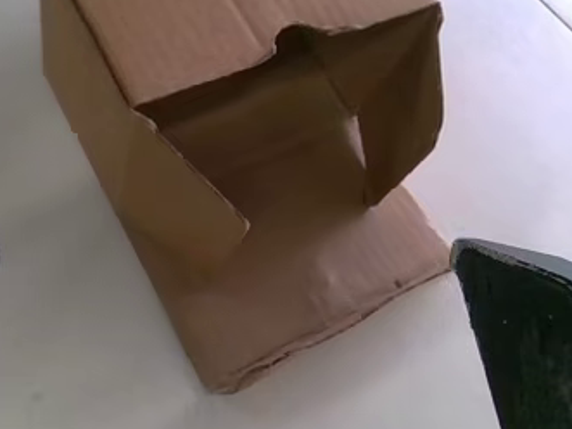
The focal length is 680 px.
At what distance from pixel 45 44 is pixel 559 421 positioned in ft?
0.609

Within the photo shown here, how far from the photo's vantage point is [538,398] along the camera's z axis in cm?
8.5

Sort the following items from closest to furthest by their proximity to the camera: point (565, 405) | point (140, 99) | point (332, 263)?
point (565, 405) < point (140, 99) < point (332, 263)

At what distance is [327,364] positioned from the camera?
0.200 meters

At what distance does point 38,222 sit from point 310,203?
0.089m

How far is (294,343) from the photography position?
20.6 cm

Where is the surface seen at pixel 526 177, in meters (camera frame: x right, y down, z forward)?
(0.086, -0.013, 0.257)

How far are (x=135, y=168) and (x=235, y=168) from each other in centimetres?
5.8

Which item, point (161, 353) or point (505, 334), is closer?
point (505, 334)

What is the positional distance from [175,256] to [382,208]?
0.074m

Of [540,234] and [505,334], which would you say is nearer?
[505,334]

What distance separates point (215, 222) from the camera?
17.6 centimetres

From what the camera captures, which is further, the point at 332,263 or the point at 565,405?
the point at 332,263

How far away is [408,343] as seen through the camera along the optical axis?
0.206 m

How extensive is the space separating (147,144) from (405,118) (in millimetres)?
86

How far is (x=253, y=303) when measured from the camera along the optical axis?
209 millimetres

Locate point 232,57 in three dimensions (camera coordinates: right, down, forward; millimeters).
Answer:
(-13, -39, 168)

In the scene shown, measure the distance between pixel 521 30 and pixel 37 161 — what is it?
0.670 feet

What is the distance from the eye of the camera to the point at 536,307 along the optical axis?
0.084 meters

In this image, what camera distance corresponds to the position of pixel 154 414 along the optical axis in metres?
0.185

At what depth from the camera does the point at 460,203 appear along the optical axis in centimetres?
24.5

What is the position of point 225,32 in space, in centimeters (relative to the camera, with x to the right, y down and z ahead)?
(-1.5, -4.6, 17.0)

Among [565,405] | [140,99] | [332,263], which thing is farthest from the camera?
[332,263]
